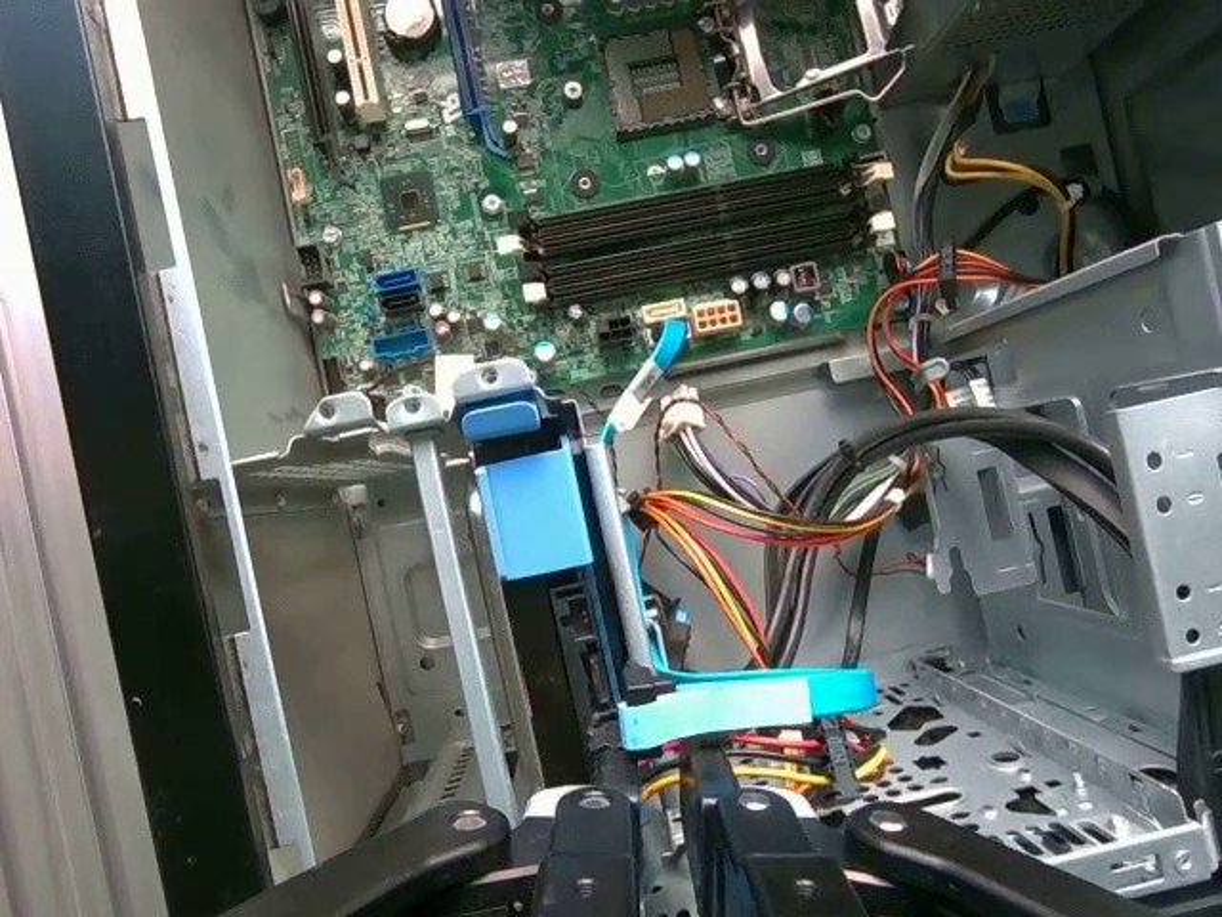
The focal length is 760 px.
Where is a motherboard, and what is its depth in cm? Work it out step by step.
Location: (527, 180)
Endpoints: (285, 195), (883, 195)
Apparent size = 883 - 285 = 598 px
Real size ≈ 23.9 cm
Depth = focal length * real size / apparent size = 760 * 23.9 / 598 = 30.4 cm
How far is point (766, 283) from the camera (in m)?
0.302
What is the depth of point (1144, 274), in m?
0.193
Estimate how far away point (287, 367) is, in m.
0.273
